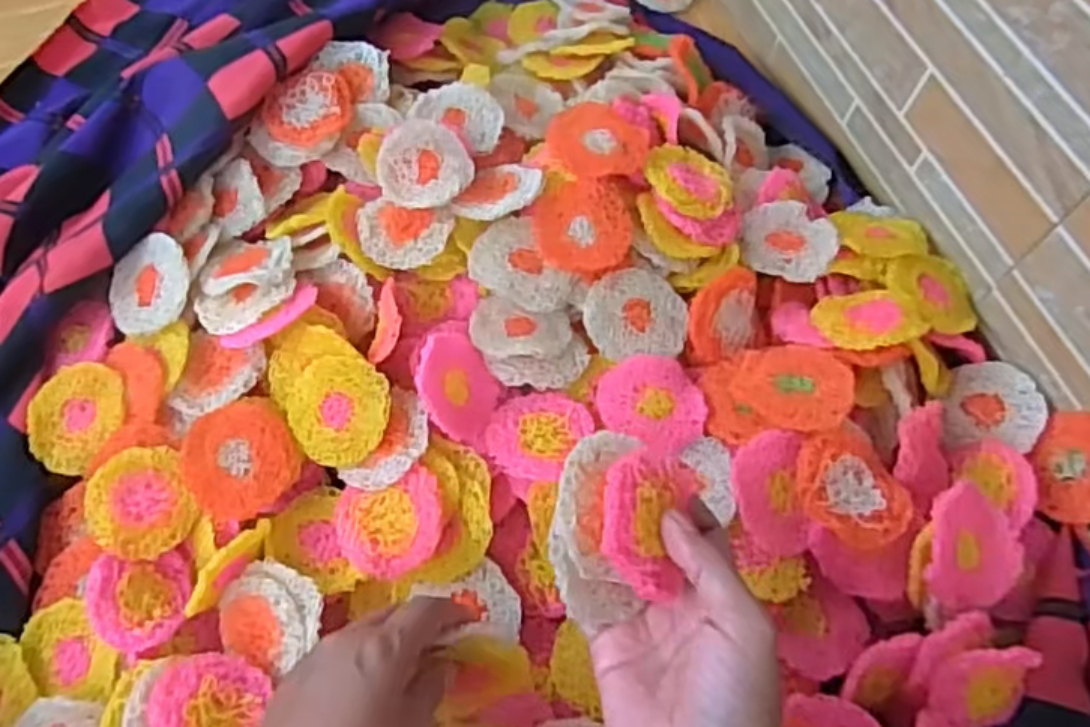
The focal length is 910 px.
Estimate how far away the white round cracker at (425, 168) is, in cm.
61.2
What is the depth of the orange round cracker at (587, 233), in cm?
59.8
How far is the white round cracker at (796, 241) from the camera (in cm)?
62.4
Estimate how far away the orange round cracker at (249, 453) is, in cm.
55.5
